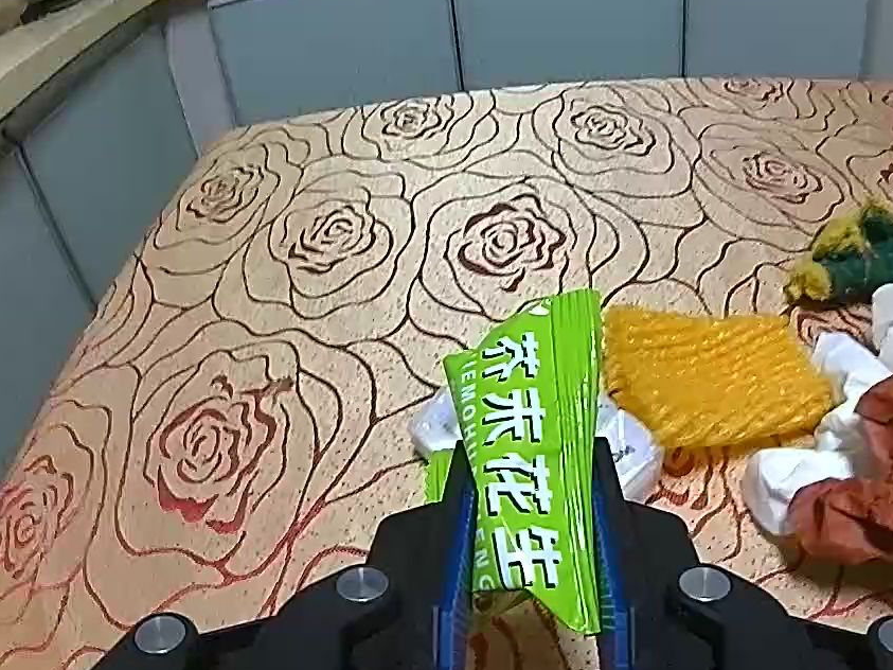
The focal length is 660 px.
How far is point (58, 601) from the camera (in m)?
0.181
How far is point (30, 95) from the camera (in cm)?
48.2
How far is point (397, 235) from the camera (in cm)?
34.8
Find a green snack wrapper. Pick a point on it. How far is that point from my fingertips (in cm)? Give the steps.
Where the fingertips would meet: pixel (522, 473), depth ≈ 13.1 cm
Green snack wrapper: pixel (527, 385), depth ≈ 11.2 cm
Forward = object depth - fingertip depth = 11.2 - 13.1 = -1.9 cm
Right of the fingertips ≈ 0.1 cm
Down from the fingertips ≈ -2.1 cm
Distance = √(forward² + right² + down²) = √((-1.9)² + 0.1² + (-2.1)²) = 2.8 cm
